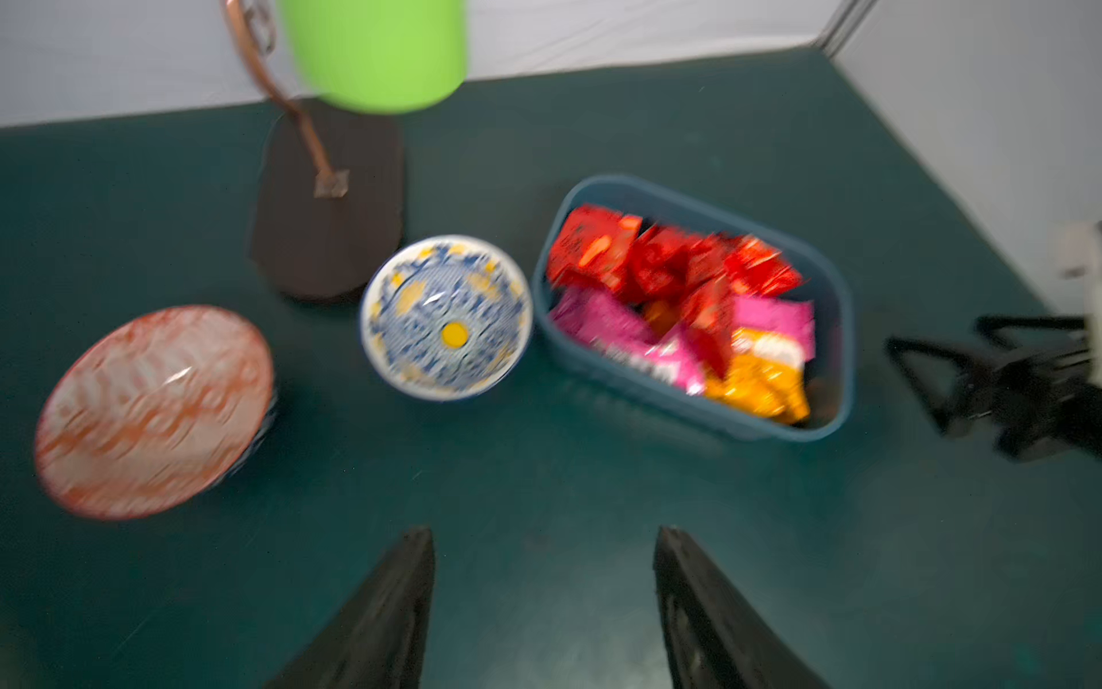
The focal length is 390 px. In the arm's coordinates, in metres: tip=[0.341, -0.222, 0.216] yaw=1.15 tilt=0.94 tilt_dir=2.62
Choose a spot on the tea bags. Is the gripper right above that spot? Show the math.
Tea bags: at (673, 298)
Where the gripper would land: (508, 548)
Error right in the image ≈ 0.129 m
Error up in the image ≈ 0.175 m
Image right, in the arm's axes = (cos(yaw), sin(yaw)) = (cos(1.15), sin(1.15)) = (0.408, 0.913)
Image up, in the arm's axes = (-sin(yaw), cos(yaw)) = (-0.913, 0.408)
Move = error right × image right + error up × image up = 0.129 × (0.408, 0.913) + 0.175 × (-0.913, 0.408) = (-0.107, 0.189) m
New position = tip + move = (0.341, -0.222) + (-0.107, 0.189) = (0.234, -0.033) m
Distance to move = √((-0.107)² + 0.189²) = 0.217 m
Lined up (within 0.02 m)? 0.217 ≥ 0.02, so no
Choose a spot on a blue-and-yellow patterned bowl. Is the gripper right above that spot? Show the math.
Blue-and-yellow patterned bowl: at (447, 315)
Where the gripper would land: (508, 548)
Error right in the image ≈ -0.058 m
Error up in the image ≈ 0.158 m
Image right, in the arm's axes = (cos(yaw), sin(yaw)) = (cos(1.15), sin(1.15)) = (0.408, 0.913)
Image up, in the arm's axes = (-sin(yaw), cos(yaw)) = (-0.913, 0.408)
Move = error right × image right + error up × image up = -0.058 × (0.408, 0.913) + 0.158 × (-0.913, 0.408) = (-0.168, 0.012) m
New position = tip + move = (0.341, -0.222) + (-0.168, 0.012) = (0.173, -0.210) m
Distance to move = √((-0.168)² + 0.012²) = 0.168 m
Lined up (within 0.02 m)? 0.168 ≥ 0.02, so no
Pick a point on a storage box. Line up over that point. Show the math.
Storage box: at (627, 380)
Where the gripper would land: (508, 548)
Error right in the image ≈ 0.080 m
Error up in the image ≈ 0.103 m
Image right, in the arm's axes = (cos(yaw), sin(yaw)) = (cos(1.15), sin(1.15)) = (0.408, 0.913)
Image up, in the arm's axes = (-sin(yaw), cos(yaw)) = (-0.913, 0.408)
Move = error right × image right + error up × image up = 0.080 × (0.408, 0.913) + 0.103 × (-0.913, 0.408) = (-0.061, 0.115) m
New position = tip + move = (0.341, -0.222) + (-0.061, 0.115) = (0.280, -0.107) m
Distance to move = √((-0.061)² + 0.115²) = 0.130 m
Lined up before moving (within 0.02 m)? 0.130 ≥ 0.02, so no
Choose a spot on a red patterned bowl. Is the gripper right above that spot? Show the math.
Red patterned bowl: at (153, 412)
Where the gripper would land: (508, 548)
Error right in the image ≈ -0.242 m
Error up in the image ≈ 0.077 m
Image right, in the arm's axes = (cos(yaw), sin(yaw)) = (cos(1.15), sin(1.15)) = (0.408, 0.913)
Image up, in the arm's axes = (-sin(yaw), cos(yaw)) = (-0.913, 0.408)
Move = error right × image right + error up × image up = -0.242 × (0.408, 0.913) + 0.077 × (-0.913, 0.408) = (-0.169, -0.190) m
New position = tip + move = (0.341, -0.222) + (-0.169, -0.190) = (0.172, -0.412) m
Distance to move = √((-0.169)² + (-0.190)²) = 0.254 m
Lined up (within 0.02 m)? 0.254 ≥ 0.02, so no
